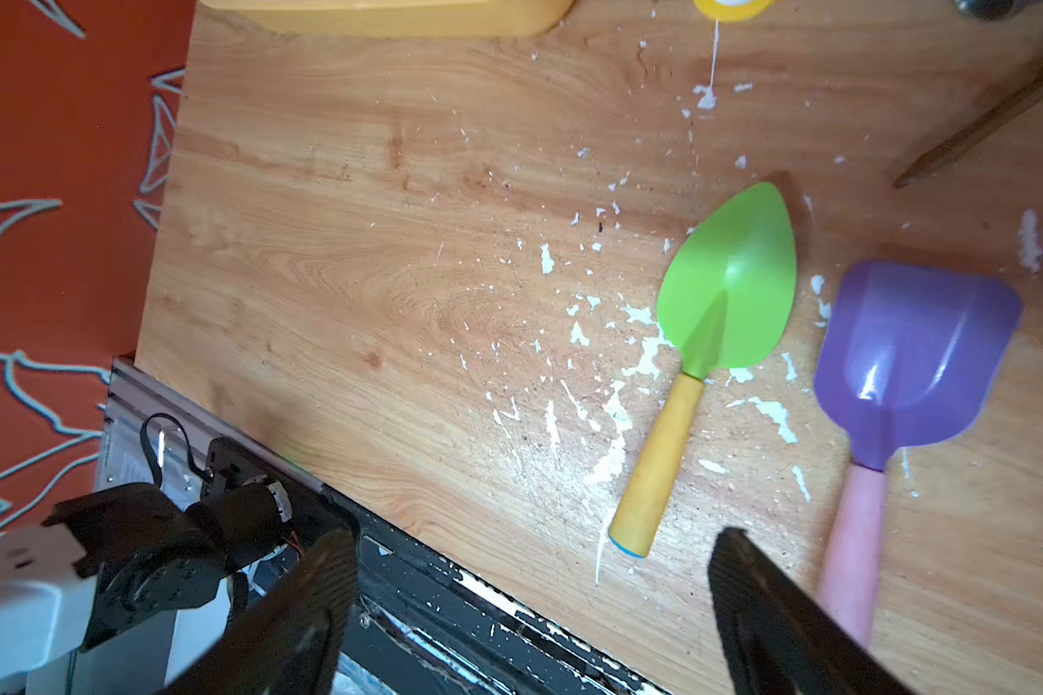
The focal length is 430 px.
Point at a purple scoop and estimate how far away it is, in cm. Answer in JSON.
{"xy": [920, 324], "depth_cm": 21.7}
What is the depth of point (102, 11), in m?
0.450
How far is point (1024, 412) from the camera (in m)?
0.211
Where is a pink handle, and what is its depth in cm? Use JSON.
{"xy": [848, 579], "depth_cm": 21.6}
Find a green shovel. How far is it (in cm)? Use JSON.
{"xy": [726, 295], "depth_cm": 25.9}
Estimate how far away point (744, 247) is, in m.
0.250
